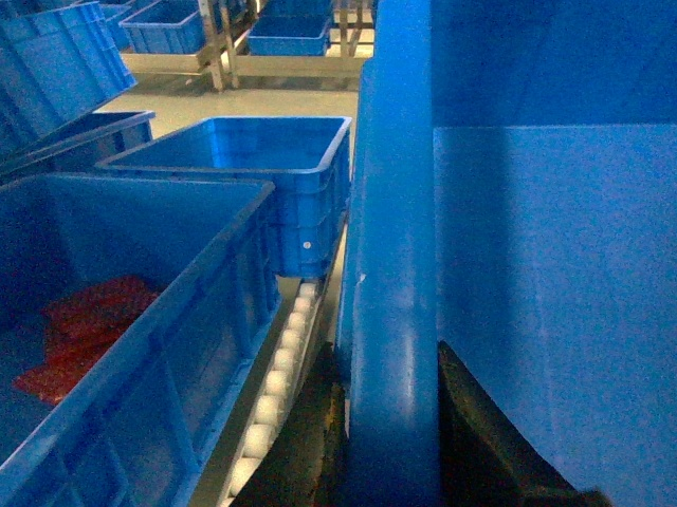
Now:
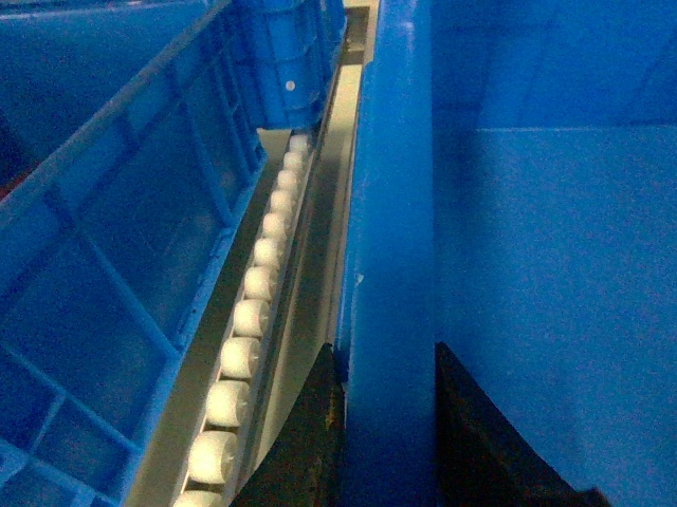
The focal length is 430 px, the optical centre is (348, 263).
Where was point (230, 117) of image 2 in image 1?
[261, 270]
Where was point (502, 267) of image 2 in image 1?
hidden
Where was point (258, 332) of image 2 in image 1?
[265, 454]
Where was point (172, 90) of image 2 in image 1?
[229, 252]
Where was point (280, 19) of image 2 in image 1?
[307, 198]
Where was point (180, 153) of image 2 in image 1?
[225, 298]
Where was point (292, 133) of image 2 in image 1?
[302, 281]
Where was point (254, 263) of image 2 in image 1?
[264, 392]
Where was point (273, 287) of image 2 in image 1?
[281, 415]
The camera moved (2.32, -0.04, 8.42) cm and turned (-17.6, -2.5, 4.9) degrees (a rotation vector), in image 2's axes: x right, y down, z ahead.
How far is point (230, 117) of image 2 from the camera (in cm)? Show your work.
Match in image 1: (261, 270)
Lens distortion: small
With the camera's turn undone = (261, 270) rotated by (17.6, 2.5, -4.9) degrees = (272, 142)
Parallax in x = 272 − 230 = 42 px
Pixels from centre = 272 − 348 = -76 px
Depth = (focal length × move right − pixels from centre × move ahead) ÷ parallax = (430 × 2.32 − (-76) × 8.42) ÷ 42 = (997.6 − (-639.92)) ÷ 42 = 1637.52 ÷ 42 = 39.0 cm
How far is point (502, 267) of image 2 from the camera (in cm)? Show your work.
Match in image 1: hidden, so can't triangulate
Depth ≈ 25.4 cm
